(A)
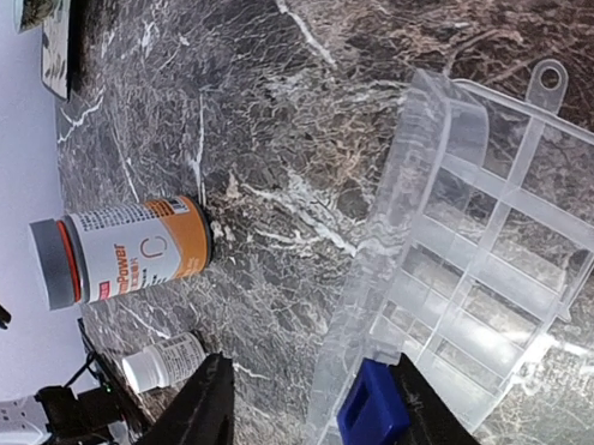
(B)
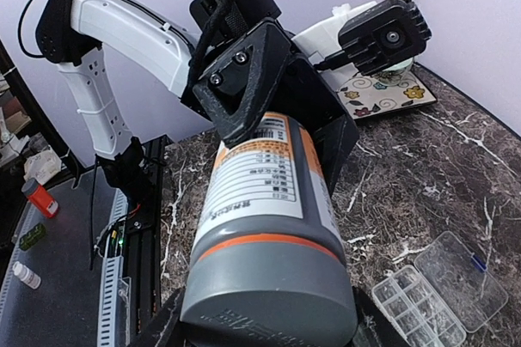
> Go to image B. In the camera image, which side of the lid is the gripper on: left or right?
left
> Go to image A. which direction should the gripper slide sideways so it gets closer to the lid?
left
